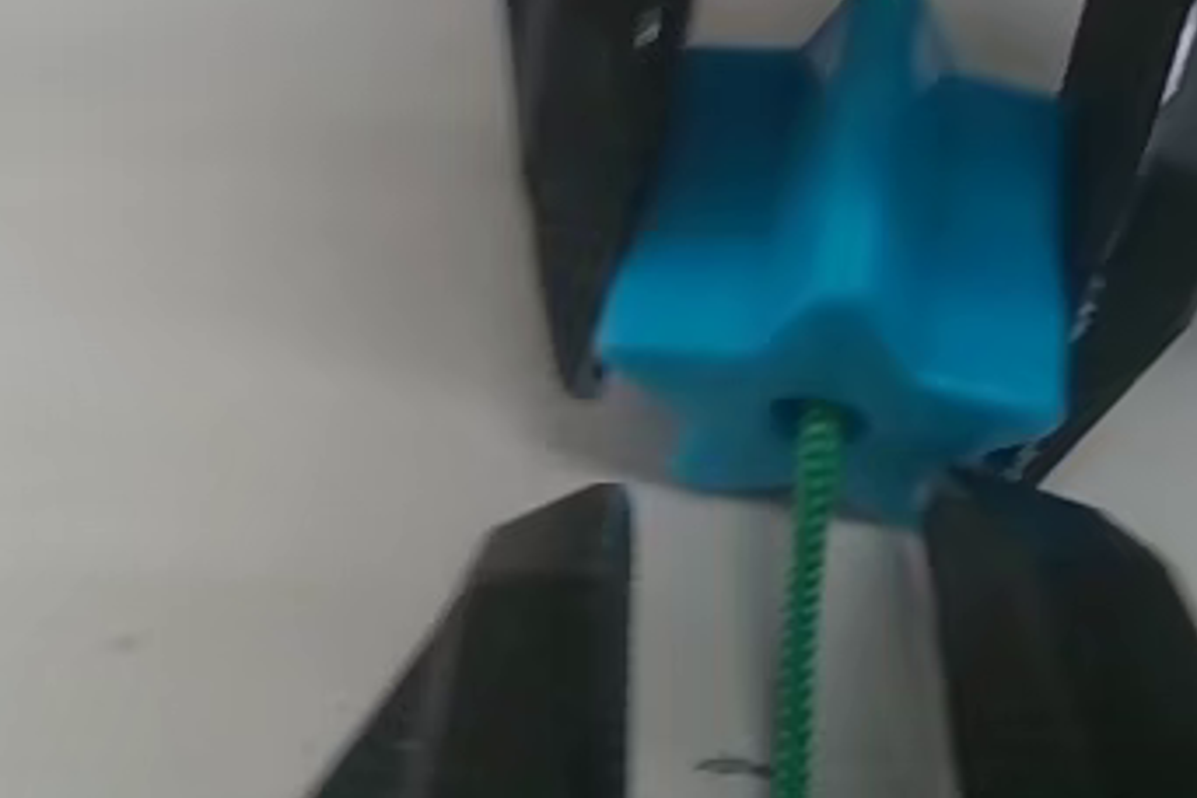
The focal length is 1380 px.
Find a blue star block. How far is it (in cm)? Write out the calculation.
Pixel: (848, 243)
Edge pixels: (631, 245), (1058, 245)
Size in pixels = 1058 - 631 = 427 px
True size: about 2.9 cm
Depth = focal length * true size / size in pixels = 1380 * 2.9 / 427 = 9.4 cm
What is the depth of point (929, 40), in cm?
9.8
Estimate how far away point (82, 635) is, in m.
0.098
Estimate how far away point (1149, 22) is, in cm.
9.1
